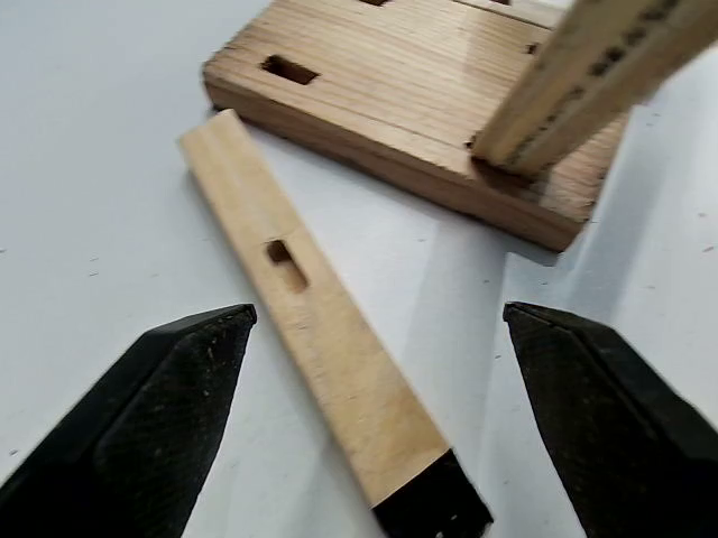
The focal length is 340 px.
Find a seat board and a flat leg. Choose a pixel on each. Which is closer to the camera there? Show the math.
Seat board: pixel (393, 91), depth ≈ 18.6 cm
Flat leg: pixel (325, 346), depth ≈ 13.6 cm
Depths: 13.6 < 18.6
Answer: flat leg
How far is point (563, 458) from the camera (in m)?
0.068
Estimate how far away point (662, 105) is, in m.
0.225
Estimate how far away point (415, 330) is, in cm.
16.0
